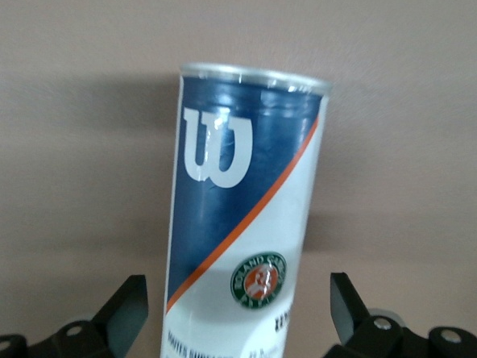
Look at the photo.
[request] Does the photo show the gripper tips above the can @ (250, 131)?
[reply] no
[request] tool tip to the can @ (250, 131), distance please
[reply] 8.6 cm
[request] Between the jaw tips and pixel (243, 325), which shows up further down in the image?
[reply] pixel (243, 325)
